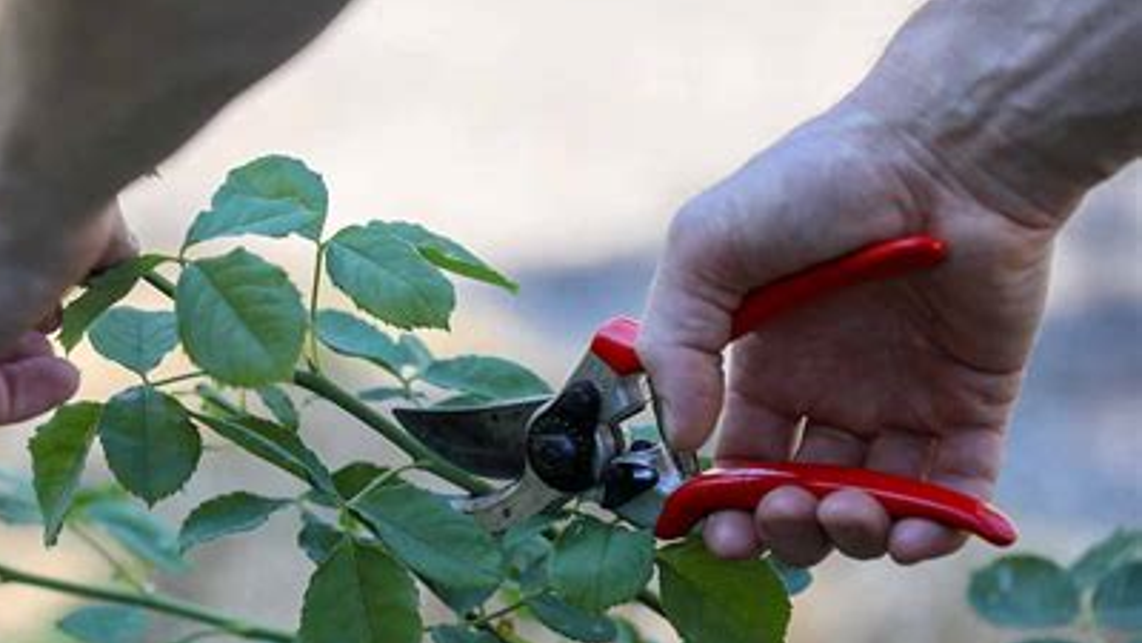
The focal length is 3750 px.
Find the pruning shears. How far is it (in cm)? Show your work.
Location: (652, 470)
Edges: (406, 430), (989, 504)
Size in pixels = √((989 − 406)² + (504 − 430)²) = 588 px
Actual size ≈ 19.5 cm
Depth = focal length × actual size / size in pixels = 3750 × 19.5 / 588 = 124.4 cm
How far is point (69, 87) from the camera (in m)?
1.05
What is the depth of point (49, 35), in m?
1.04
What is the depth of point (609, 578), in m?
1.17
